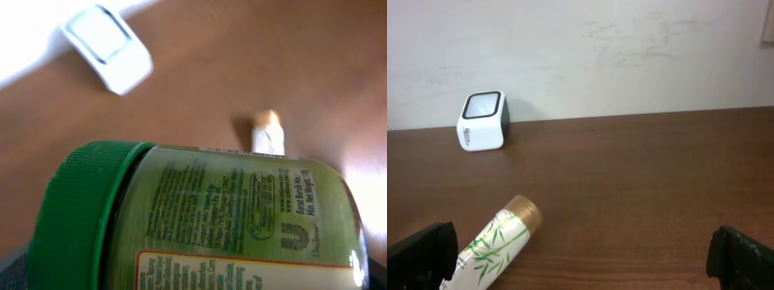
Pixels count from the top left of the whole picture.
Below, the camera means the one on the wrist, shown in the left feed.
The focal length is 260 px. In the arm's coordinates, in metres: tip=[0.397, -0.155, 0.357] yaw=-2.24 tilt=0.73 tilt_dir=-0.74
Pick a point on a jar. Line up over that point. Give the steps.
Jar: pixel (248, 217)
Going straight down, the gripper lands at: (182, 237)
Error right in the image ~ 0.014 m
Error up in the image ~ 0.008 m
Image right, in the arm's axes = (cos(yaw), sin(yaw)) = (cos(-2.24), sin(-2.24)) = (-0.620, -0.784)
Image up, in the arm's axes = (-sin(yaw), cos(yaw)) = (0.784, -0.620)
Move = error right * image right + error up * image up = 0.014 * (-0.620, -0.784) + 0.008 * (0.784, -0.620) = (-0.002, -0.016) m
Goal = tip + move = (0.397, -0.155) + (-0.002, -0.016) = (0.395, -0.171) m
Distance to move = sqrt((-0.002)**2 + (-0.016)**2) = 0.016 m
Lined up already (within 0.02 m)? 0.016 < 0.02, so yes
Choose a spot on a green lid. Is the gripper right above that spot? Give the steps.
Green lid: pixel (81, 217)
Going straight down, the gripper lands at: (182, 237)
Error right in the image ~ -0.029 m
Error up in the image ~ 0.006 m
Image right, in the arm's axes = (cos(yaw), sin(yaw)) = (cos(-2.24), sin(-2.24)) = (-0.620, -0.784)
Image up, in the arm's axes = (-sin(yaw), cos(yaw)) = (0.784, -0.620)
Move = error right * image right + error up * image up = -0.029 * (-0.620, -0.784) + 0.006 * (0.784, -0.620) = (0.023, 0.019) m
Goal = tip + move = (0.397, -0.155) + (0.023, 0.019) = (0.420, -0.136) m
Distance to move = sqrt(0.023**2 + 0.019**2) = 0.030 m
Lined up (within 0.02 m)? 0.030 >= 0.02, so no
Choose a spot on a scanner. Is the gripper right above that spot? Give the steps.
Scanner: pixel (107, 48)
Going straight down, the gripper lands at: (182, 237)
Error right in the image ~ -0.115 m
Error up in the image ~ 0.285 m
Image right, in the arm's axes = (cos(yaw), sin(yaw)) = (cos(-2.24), sin(-2.24)) = (-0.620, -0.784)
Image up, in the arm's axes = (-sin(yaw), cos(yaw)) = (0.784, -0.620)
Move = error right * image right + error up * image up = -0.115 * (-0.620, -0.784) + 0.285 * (0.784, -0.620) = (0.295, -0.087) m
Goal = tip + move = (0.397, -0.155) + (0.295, -0.087) = (0.692, -0.242) m
Distance to move = sqrt(0.295**2 + (-0.087)**2) = 0.308 m
Lined up (within 0.02 m)? 0.308 >= 0.02, so no
